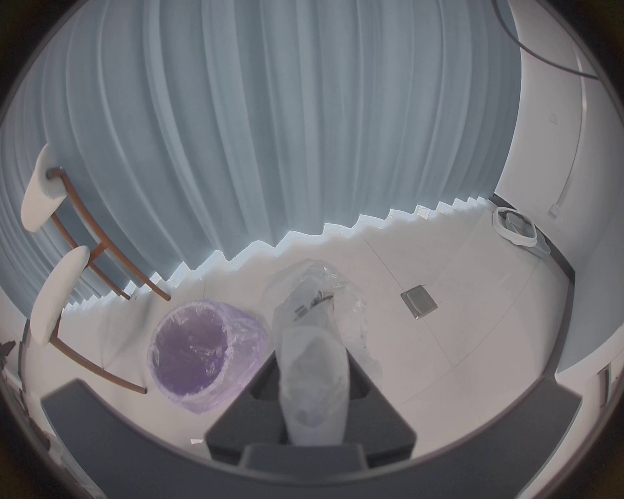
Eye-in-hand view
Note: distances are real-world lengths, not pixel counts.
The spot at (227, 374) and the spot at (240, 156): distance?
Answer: 63.3 cm
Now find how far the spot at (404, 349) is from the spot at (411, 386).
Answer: 12.1 cm
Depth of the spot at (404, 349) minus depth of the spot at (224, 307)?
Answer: 9.3 cm
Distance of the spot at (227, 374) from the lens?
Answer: 25.4 cm
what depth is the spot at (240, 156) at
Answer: 52.3 cm
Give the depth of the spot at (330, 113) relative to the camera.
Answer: 49.6 cm
